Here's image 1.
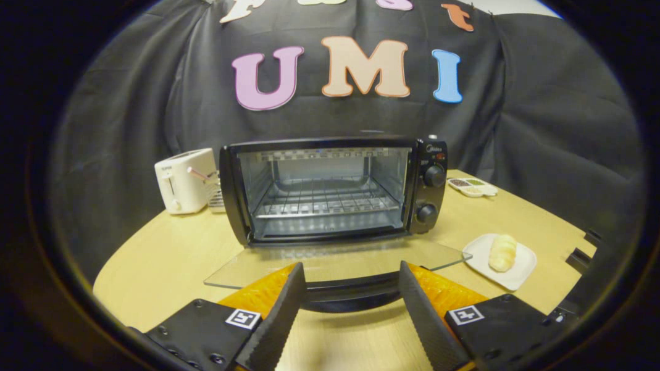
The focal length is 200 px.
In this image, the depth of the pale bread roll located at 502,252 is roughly 22 centimeters.
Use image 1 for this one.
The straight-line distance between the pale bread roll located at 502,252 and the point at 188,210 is 69 centimeters.
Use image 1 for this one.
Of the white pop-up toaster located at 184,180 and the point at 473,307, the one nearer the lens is the point at 473,307.
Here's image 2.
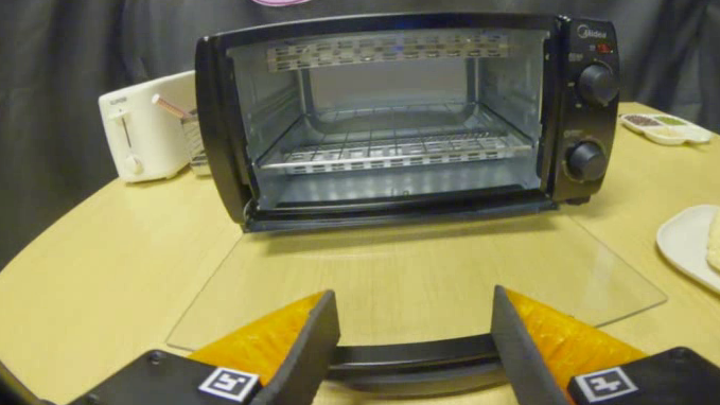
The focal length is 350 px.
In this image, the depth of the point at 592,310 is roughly 19 centimeters.
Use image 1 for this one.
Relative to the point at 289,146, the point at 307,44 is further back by 34 centimeters.
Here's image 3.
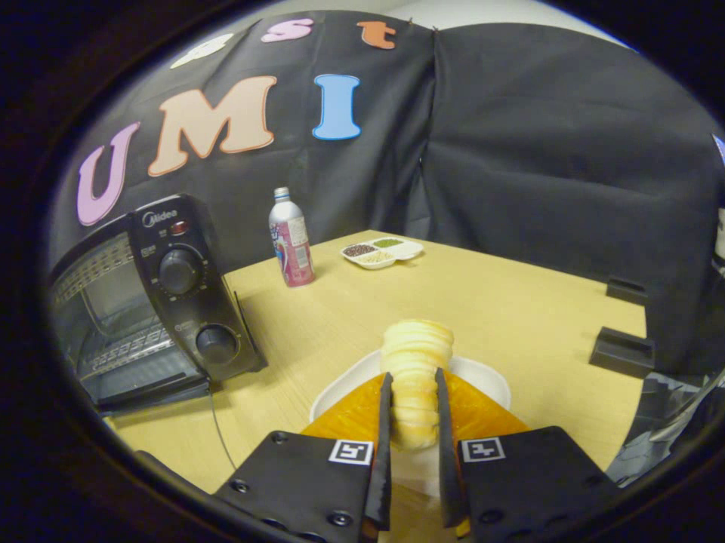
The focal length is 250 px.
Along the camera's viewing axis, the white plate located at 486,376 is 16 centimeters out.
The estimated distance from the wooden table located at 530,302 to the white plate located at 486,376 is 18 centimeters.
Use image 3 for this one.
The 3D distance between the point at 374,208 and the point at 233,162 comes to 50 centimeters.
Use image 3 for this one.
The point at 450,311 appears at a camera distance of 30 centimeters.
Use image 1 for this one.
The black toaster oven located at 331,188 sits 46 centimeters from the camera.
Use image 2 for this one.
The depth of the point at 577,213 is 29 centimeters.
